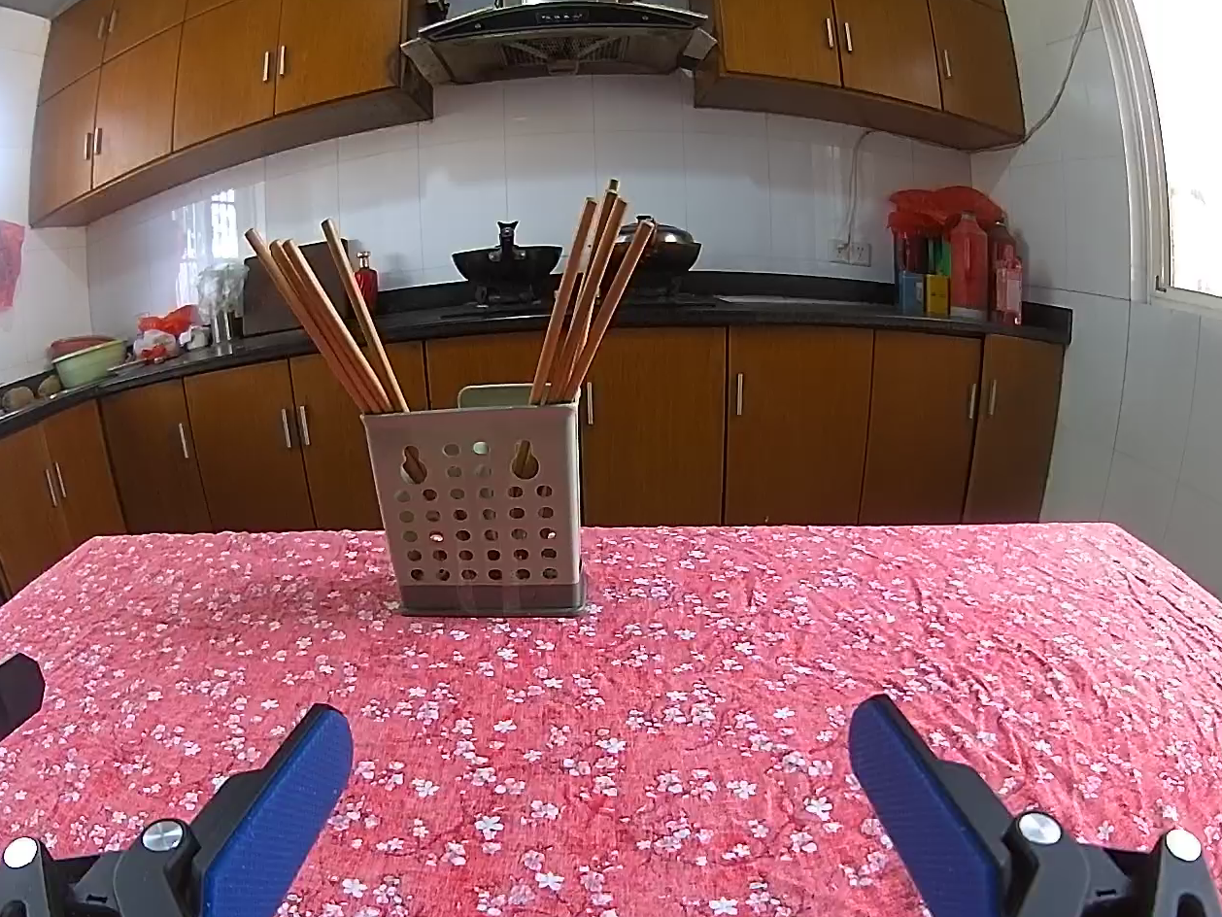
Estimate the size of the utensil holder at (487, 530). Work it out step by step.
Physical size ≈ 15.5 cm
Edge pixels: (469, 388), (478, 615)
Size in pixels = √((478 - 469)² + (615 - 388)²) = 227 px
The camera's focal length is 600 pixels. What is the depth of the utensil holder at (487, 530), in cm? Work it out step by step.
Distance from the camera = focal length · physical size / size in pixels = 600 · 15.5 / 227 = 41.0 cm
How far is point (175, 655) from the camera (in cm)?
34.4
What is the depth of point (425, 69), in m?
1.391
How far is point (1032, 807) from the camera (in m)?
0.210
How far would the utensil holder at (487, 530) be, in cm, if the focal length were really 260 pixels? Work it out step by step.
Distance from the camera = focal length · physical size / size in pixels = 260 · 15.5 / 227 = 17.8 cm
